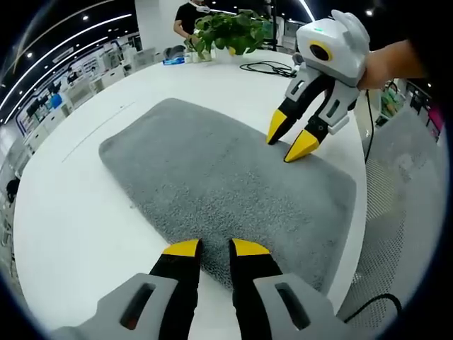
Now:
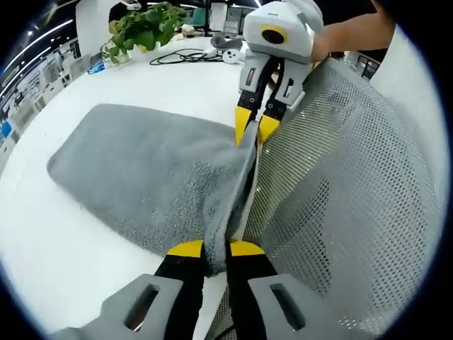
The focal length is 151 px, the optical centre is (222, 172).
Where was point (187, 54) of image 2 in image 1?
[277, 67]
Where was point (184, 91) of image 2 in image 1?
hidden
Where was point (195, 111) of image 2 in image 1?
hidden
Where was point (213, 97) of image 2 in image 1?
hidden
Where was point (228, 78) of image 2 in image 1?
hidden
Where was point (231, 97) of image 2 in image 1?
hidden
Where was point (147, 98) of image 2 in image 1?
[264, 102]
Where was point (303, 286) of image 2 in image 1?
on the gripper
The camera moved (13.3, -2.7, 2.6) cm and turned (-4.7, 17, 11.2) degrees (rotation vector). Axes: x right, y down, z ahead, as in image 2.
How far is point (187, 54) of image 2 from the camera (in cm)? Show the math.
Match in image 1: (277, 67)
Lens distortion: too large to triangulate
Depth by eye ≈ 51.5 cm
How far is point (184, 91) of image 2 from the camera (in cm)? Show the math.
Match in image 1: hidden, so can't triangulate
Depth by eye ≈ 29.1 cm
